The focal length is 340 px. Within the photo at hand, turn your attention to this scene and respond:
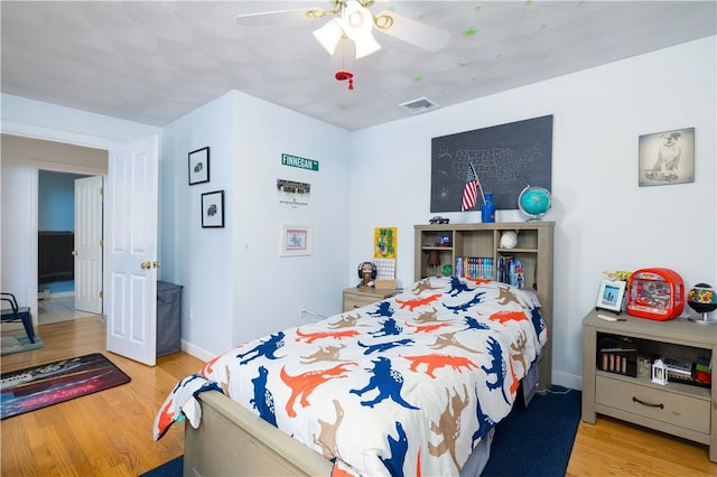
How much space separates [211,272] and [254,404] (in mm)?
2127

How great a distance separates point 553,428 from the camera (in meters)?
2.12

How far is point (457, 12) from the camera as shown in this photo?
1.90 metres

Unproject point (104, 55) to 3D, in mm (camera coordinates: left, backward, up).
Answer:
(1779, -2377, 1284)

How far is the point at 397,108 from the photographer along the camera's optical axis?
3.30 metres

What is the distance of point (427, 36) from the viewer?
1587mm

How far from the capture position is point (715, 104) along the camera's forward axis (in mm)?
2139

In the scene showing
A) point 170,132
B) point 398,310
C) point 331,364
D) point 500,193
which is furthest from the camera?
point 170,132

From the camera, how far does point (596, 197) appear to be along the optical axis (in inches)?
99.7

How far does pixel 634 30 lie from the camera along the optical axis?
6.81 ft

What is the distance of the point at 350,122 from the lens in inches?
148

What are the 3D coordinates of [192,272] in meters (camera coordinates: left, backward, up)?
(1.69, -3.45, -0.35)

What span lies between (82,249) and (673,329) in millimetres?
6953

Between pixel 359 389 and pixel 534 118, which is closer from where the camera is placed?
pixel 359 389

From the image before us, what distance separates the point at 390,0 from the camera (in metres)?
1.80

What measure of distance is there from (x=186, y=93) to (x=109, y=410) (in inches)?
101

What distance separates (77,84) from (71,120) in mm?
735

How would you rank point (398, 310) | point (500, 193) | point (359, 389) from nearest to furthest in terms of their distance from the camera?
point (359, 389)
point (398, 310)
point (500, 193)

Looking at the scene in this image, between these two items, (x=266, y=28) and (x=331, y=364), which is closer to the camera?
(x=331, y=364)

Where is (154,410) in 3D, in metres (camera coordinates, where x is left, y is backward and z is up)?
(1.43, -2.37, -1.20)

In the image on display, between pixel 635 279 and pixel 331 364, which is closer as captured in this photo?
pixel 331 364

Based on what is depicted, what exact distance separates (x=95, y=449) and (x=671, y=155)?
4.01 m

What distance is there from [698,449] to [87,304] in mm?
6795
